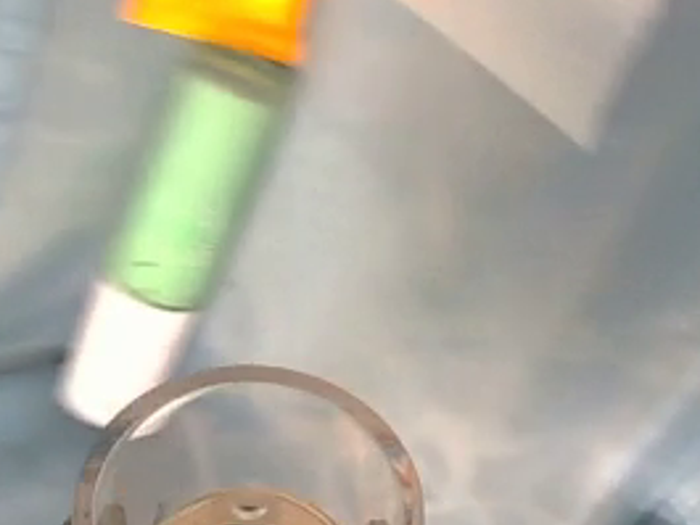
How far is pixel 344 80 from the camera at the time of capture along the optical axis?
27.5cm

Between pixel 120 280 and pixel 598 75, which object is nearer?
pixel 598 75

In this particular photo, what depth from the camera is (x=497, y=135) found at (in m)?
0.245

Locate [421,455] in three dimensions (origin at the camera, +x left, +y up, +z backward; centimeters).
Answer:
(-1.8, -4.9, -26.0)

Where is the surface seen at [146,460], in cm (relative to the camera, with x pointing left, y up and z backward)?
(2.2, -2.1, -10.8)

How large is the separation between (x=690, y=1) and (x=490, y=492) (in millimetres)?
114

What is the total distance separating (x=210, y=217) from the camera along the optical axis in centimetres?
29.0

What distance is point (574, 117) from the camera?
22.7 centimetres

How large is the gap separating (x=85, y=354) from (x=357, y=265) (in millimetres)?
93

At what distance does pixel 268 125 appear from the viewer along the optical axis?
0.284 meters

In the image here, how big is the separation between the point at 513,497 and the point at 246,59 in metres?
0.133

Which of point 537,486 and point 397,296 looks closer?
point 537,486

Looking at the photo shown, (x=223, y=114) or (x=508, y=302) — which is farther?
(x=223, y=114)

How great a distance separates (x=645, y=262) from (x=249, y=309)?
11.9 cm

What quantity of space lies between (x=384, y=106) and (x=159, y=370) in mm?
105

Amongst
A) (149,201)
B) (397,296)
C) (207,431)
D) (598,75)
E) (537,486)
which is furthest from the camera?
(149,201)

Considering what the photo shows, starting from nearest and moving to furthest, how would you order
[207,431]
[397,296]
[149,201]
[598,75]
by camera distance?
[207,431] < [598,75] < [397,296] < [149,201]

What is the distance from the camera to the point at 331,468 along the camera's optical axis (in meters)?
0.111

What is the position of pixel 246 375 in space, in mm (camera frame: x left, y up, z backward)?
(11, -12, -112)

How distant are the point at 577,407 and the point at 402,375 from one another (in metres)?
0.048

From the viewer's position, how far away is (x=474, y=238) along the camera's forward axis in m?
0.251

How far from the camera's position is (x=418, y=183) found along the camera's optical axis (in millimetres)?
261

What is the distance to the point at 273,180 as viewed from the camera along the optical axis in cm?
29.3
